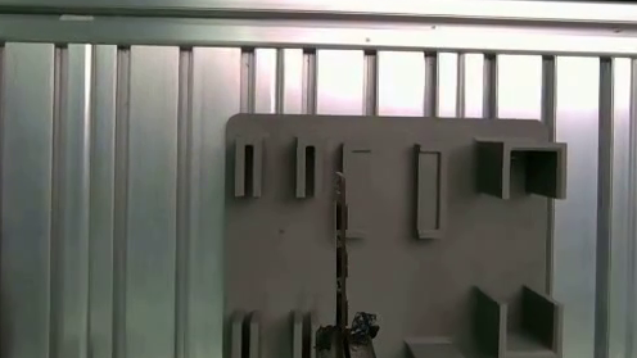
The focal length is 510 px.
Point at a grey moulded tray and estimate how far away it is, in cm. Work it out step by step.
Pixel: (448, 211)
Endpoints: (225, 254), (546, 260)
Size in the image = sqrt((546 - 225)**2 + (260 - 254)**2) = 321 px
Real size ~ 20.7 cm
Depth = focal length * real size / size in the image = 510 * 20.7 / 321 = 32.9 cm
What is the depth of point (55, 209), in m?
0.320
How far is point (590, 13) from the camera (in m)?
0.334
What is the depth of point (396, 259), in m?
0.323
